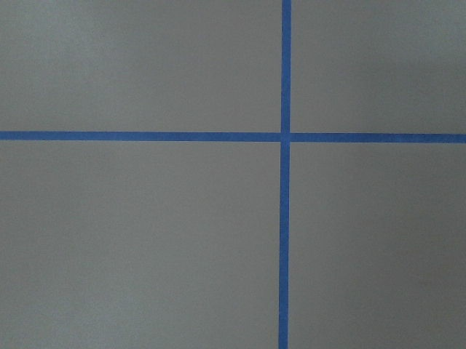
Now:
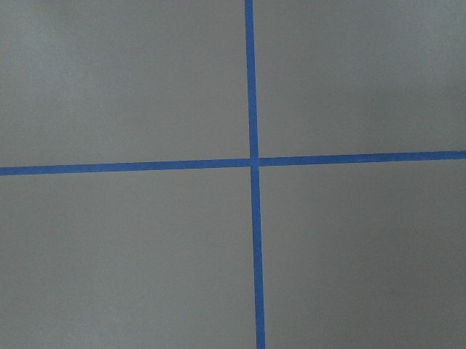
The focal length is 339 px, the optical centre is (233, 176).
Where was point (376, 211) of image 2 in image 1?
[415, 196]
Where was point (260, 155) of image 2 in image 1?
[292, 130]
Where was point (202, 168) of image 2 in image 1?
[228, 141]
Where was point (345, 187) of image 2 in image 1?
[383, 168]
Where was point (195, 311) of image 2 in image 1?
[214, 293]
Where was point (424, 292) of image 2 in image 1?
[461, 284]
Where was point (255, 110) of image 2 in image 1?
[289, 80]
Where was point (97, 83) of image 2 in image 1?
[116, 42]
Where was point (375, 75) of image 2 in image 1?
[422, 48]
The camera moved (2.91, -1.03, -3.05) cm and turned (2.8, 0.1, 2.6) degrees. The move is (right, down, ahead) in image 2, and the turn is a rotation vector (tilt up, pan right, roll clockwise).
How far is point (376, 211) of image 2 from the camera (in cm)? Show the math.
In image 1: (415, 196)
Lens distortion: small
Corrected for the turn = (415, 196) rotated by (-2.8, -0.1, -2.6) degrees = (416, 204)
Disparity in x = 416 - 376 = 40 px
Pixels from centre = 416 - 233 = 183 px
Depth = (focal length * move right - pixels from centre * move ahead) / disparity = (339 * 2.91 - 183 * (-3.05)) / 40 = (986.49 - (-558.15)) / 40 = 1544.64 / 40 = 38.6 cm
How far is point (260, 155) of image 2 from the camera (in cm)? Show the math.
In image 1: (292, 130)
Lens distortion: small
Corrected for the turn = (292, 130) rotated by (-2.8, -0.1, -2.6) degrees = (289, 144)
Disparity in x = 289 - 260 = 29 px
Pixels from centre = 289 - 233 = 56 px
Depth = (focal length * move right - pixels from centre * move ahead) / disparity = (339 * 2.91 - 56 * (-3.05)) / 29 = (986.49 - (-170.8)) / 29 = 1157.29 / 29 = 39.9 cm
